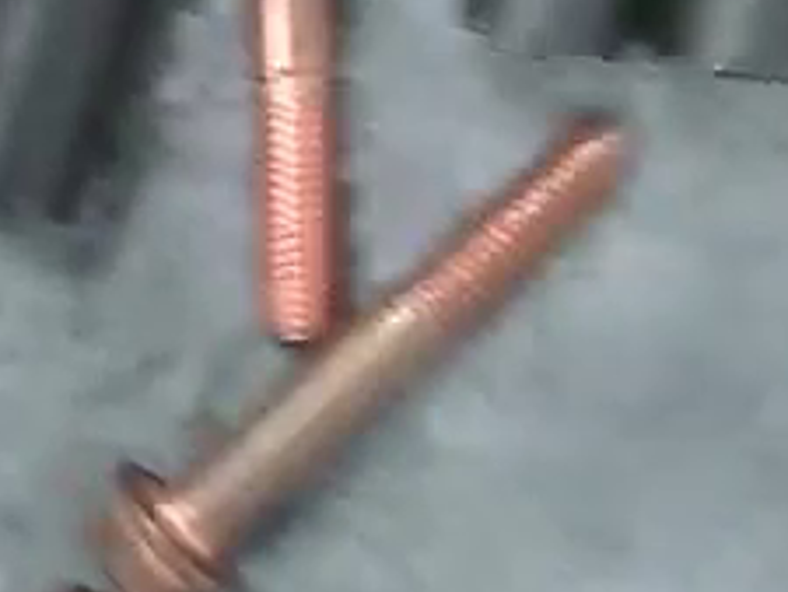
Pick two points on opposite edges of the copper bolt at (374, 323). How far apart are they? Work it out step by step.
Physical size ≈ 6.7 cm
Edges: (116, 584), (542, 154)
Size in the image = √((542 − 116)² + (584 − 154)²) = 605 px
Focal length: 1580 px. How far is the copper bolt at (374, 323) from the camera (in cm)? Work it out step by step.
Distance = focal length × physical size ÷ size in the image = 1580 × 6.7 ÷ 605 = 17.5 cm
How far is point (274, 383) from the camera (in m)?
0.181
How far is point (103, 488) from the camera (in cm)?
18.7
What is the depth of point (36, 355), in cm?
18.4
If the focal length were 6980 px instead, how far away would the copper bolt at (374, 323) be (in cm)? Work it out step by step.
Distance = focal length × physical size ÷ size in the image = 6980 × 6.7 ÷ 605 = 77.3 cm
